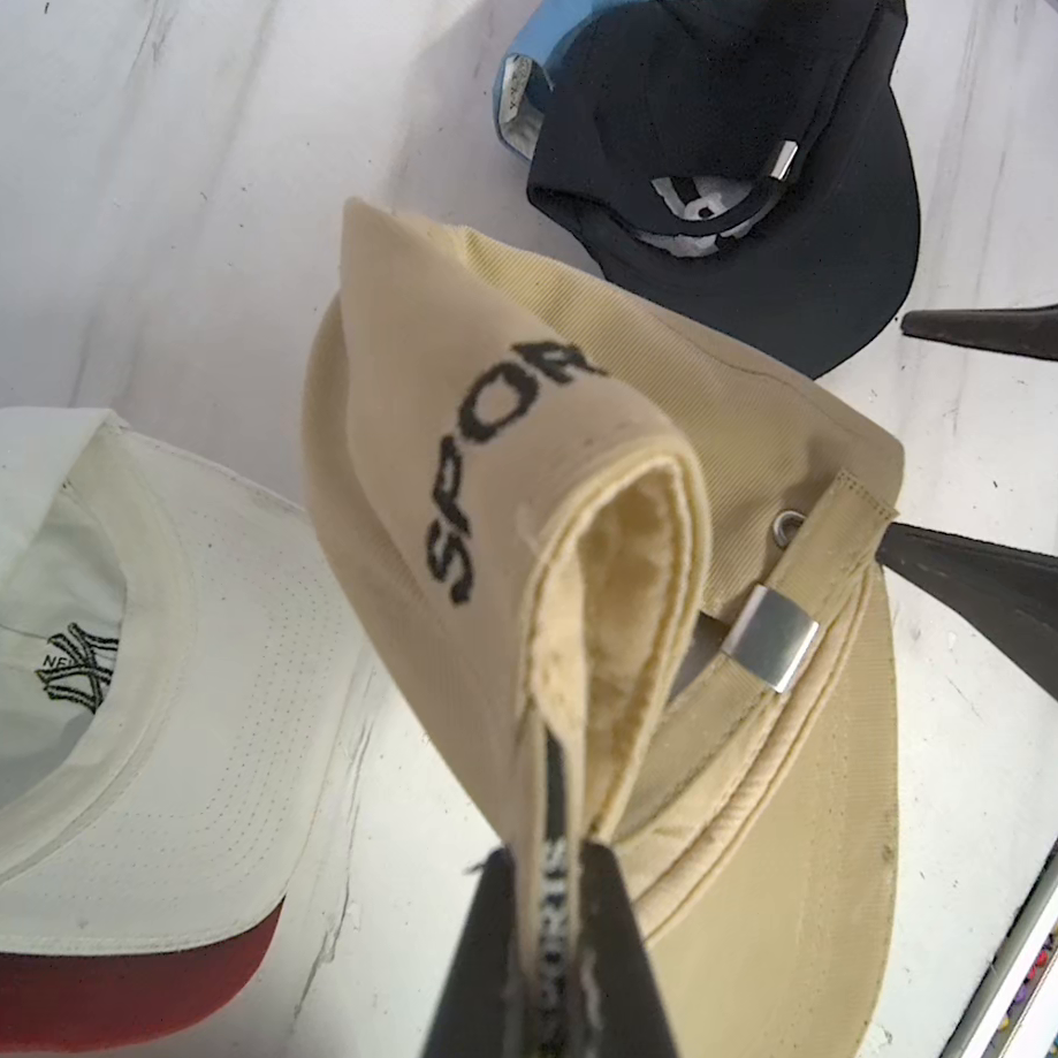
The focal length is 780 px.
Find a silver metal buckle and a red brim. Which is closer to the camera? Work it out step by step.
Silver metal buckle: at (773, 640), depth ≈ 20.1 cm
Red brim: at (92, 1003), depth ≈ 25.6 cm
Comparison: 20.1 < 25.6
Answer: silver metal buckle
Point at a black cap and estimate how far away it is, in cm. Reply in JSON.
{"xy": [727, 108], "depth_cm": 44.8}
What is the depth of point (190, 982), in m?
0.277
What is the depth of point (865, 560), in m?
0.209
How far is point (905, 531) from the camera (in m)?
0.224
